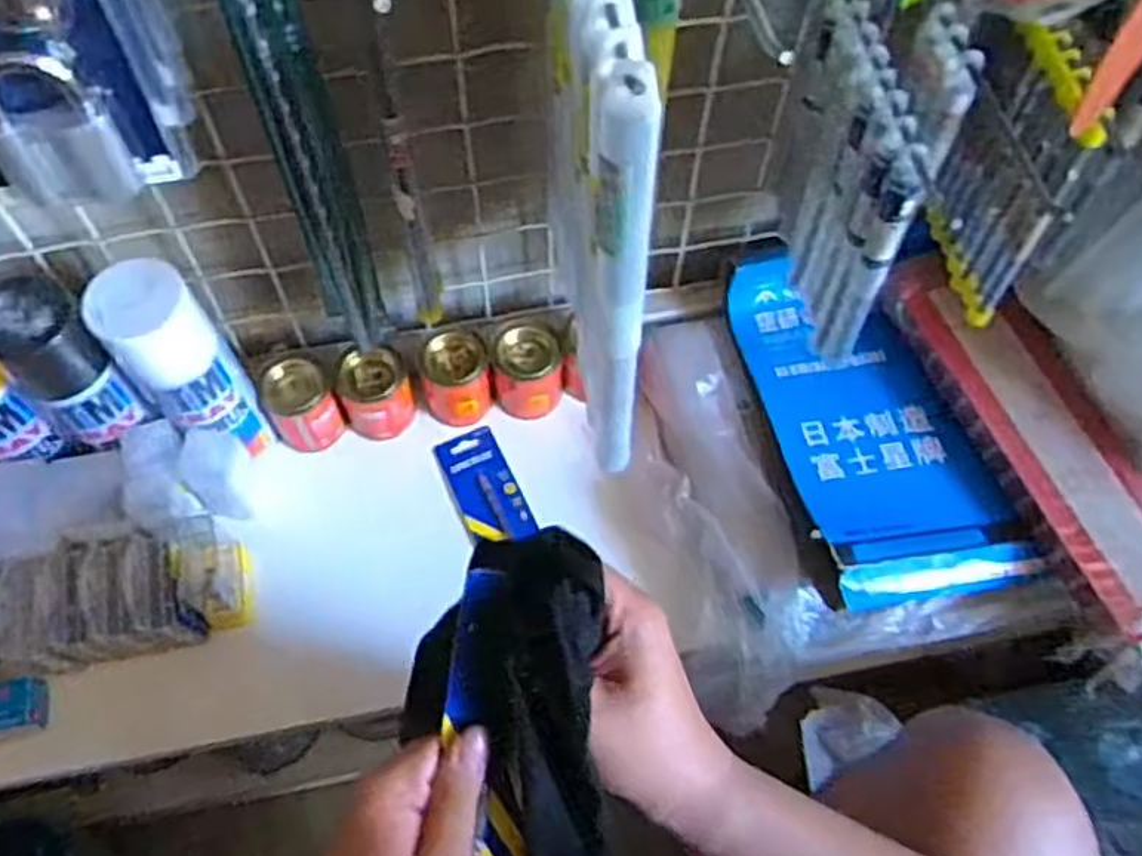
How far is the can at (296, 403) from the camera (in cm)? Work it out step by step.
Opposite edges: (278, 358), (324, 450)
Physical size ≈ 8.1 cm
Size in pixels = √((324 - 278)² + (450 - 358)²) = 103 px
Focal length ≈ 890 px
Depth = focal length · physical size / size in pixels = 890 · 8.1 / 103 = 70.0 cm
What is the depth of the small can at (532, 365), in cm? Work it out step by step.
Opposite edges: (526, 321), (526, 421)
Physical size ≈ 7.9 cm
Size in pixels = 421 - 321 = 100 px
Depth = focal length · physical size / size in pixels = 890 · 7.9 / 100 = 70.3 cm
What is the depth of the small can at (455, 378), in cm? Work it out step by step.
Opposite edges: (455, 327), (455, 427)
Physical size ≈ 8.0 cm
Size in pixels = 427 - 327 = 100 px
Depth = focal length · physical size / size in pixels = 890 · 8.0 / 100 = 71.2 cm
